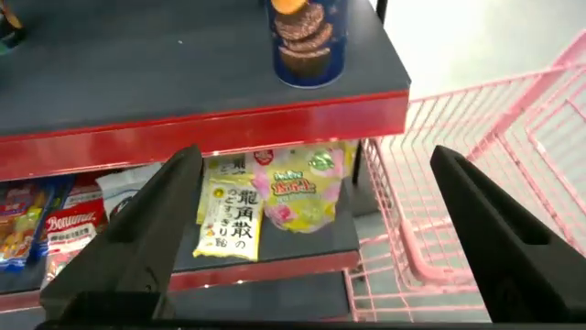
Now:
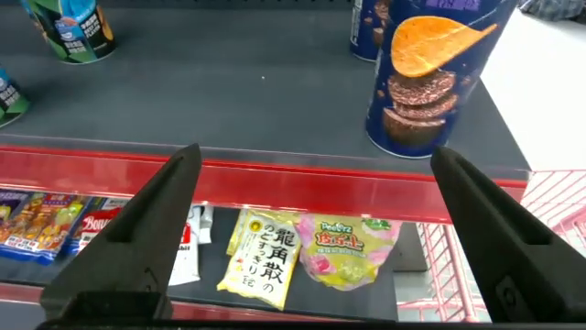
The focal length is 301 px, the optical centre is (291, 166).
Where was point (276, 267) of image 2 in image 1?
[244, 225]
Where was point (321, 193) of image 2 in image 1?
[244, 133]
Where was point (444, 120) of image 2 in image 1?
[328, 48]
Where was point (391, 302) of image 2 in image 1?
[352, 233]
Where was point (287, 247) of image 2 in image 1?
[251, 205]
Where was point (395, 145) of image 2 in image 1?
[298, 79]
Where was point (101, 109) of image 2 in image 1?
[24, 96]
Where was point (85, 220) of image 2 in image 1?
[48, 222]
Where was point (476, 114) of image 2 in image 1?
[369, 42]
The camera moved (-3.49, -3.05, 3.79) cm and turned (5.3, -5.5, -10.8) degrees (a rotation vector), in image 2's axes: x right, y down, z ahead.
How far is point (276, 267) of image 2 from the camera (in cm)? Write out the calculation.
Match in image 1: (244, 225)
Lens distortion: small
With the camera's turn undone = (244, 225) rotated by (-5.3, 5.5, 10.8) degrees = (260, 246)
Parallax in y = 246 - 267 = -21 px
Pixels from centre = 246 - 166 = 80 px
Depth = (focal length * move down - pixels from centre * move ahead) / parallax = (301 * (-3.05) - 80 * 3.79) / (-21) = (-918.05 - 303.2) / (-21) = -1221.25 / (-21) = 58.2 cm
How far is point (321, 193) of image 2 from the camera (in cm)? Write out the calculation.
Match in image 1: (244, 133)
Lens distortion: small
With the camera's turn undone = (244, 133) rotated by (-5.3, 5.5, 10.8) degrees = (278, 156)
Parallax in x = 278 - 321 = -43 px
Pixels from centre = 278 - 291 = -13 px
Depth = (focal length * move right - pixels from centre * move ahead) / parallax = (301 * (-3.49) - (-13) * 3.79) / (-43) = (-1050.49 - (-49.27)) / (-43) = -1001.22 / (-43) = 23.3 cm
